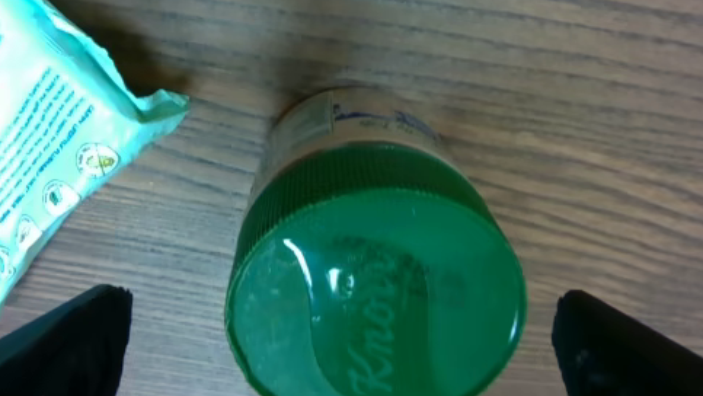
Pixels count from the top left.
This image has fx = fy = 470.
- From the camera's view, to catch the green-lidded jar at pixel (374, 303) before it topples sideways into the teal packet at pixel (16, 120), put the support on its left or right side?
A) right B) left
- B
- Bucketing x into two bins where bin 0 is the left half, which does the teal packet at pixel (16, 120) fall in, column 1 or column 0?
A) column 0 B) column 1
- A
